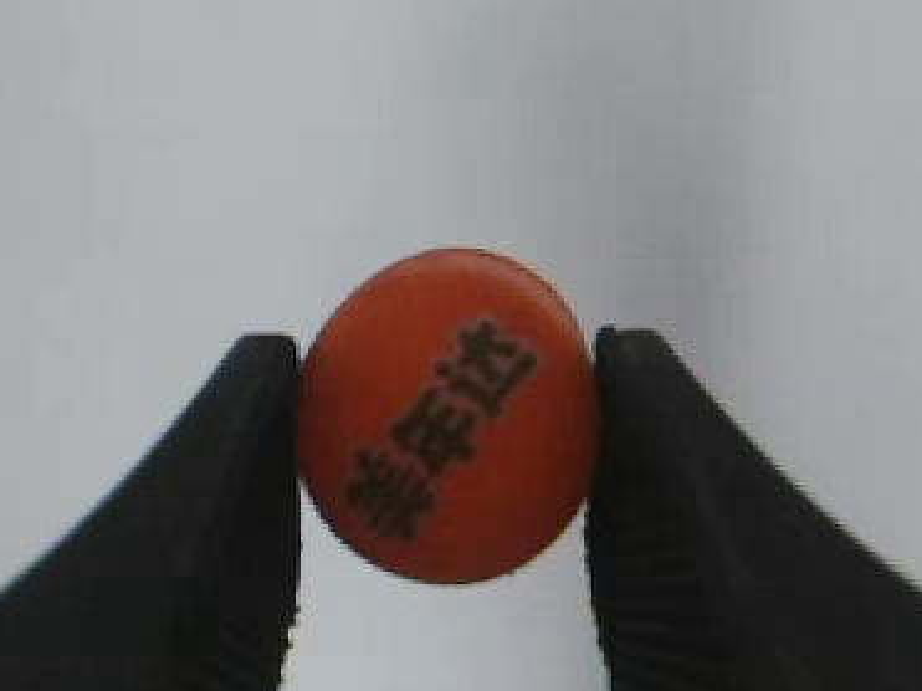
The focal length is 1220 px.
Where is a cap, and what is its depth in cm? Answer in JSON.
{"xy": [446, 413], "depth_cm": 11.0}
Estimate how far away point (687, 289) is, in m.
0.436
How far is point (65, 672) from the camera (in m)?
0.067
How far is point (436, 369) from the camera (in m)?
0.111
